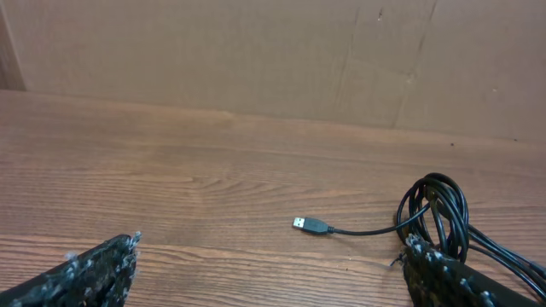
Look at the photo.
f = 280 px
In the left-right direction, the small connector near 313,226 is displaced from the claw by 47 millimeters to the right.
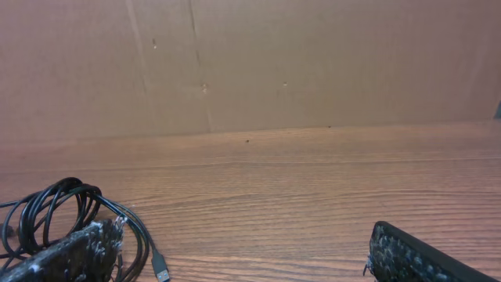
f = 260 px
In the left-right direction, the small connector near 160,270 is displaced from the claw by 102 millimeters to the left.
